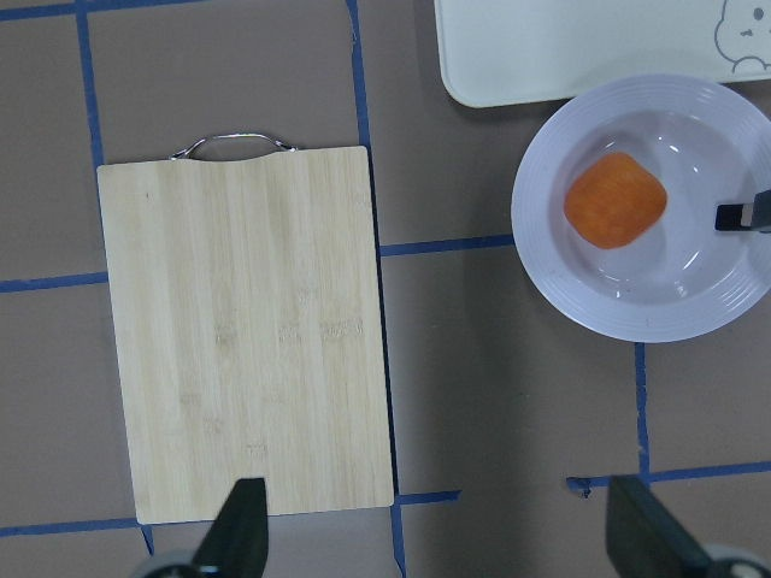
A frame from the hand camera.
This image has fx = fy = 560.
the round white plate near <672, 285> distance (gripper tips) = 44 centimetres.
